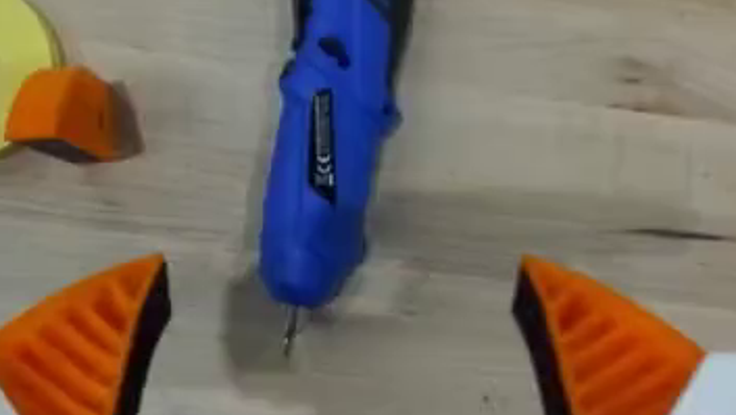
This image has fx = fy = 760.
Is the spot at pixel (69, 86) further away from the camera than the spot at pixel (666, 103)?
No.
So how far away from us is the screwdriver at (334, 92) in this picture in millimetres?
Roughly 339 mm from the viewpoint.
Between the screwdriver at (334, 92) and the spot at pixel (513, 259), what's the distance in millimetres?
About 124 mm apart.
